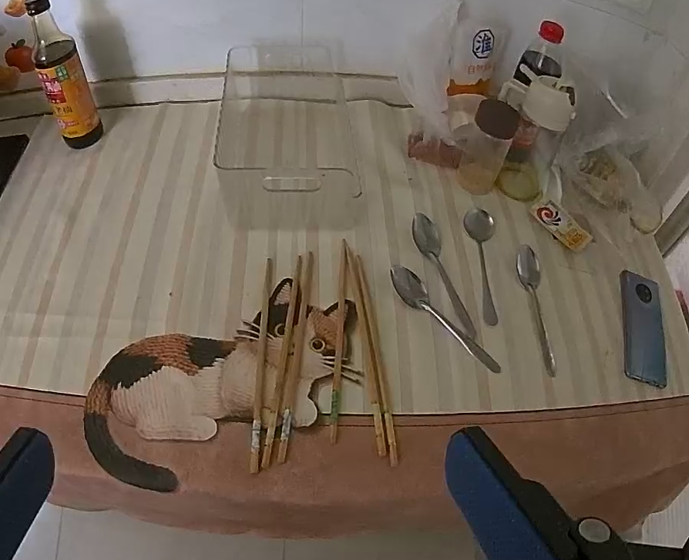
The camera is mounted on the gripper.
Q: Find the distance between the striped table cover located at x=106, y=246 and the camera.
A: 502 millimetres
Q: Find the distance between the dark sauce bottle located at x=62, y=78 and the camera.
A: 485 millimetres
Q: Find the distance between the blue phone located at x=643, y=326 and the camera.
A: 524 millimetres
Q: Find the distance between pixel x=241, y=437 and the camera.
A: 409 millimetres
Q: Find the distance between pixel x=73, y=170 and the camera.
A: 563 millimetres
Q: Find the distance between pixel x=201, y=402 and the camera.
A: 421 millimetres
